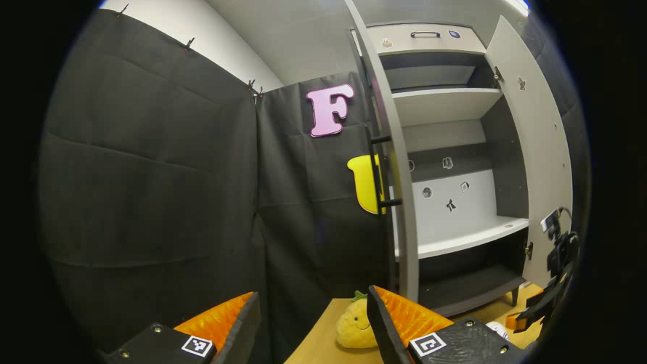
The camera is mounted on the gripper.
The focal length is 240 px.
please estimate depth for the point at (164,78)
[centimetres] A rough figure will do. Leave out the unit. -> 87
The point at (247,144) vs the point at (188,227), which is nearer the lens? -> point at (188,227)
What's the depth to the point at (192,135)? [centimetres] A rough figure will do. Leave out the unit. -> 105
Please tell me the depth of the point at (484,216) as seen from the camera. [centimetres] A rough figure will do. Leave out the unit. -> 65
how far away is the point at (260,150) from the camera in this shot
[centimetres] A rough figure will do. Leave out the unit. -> 146
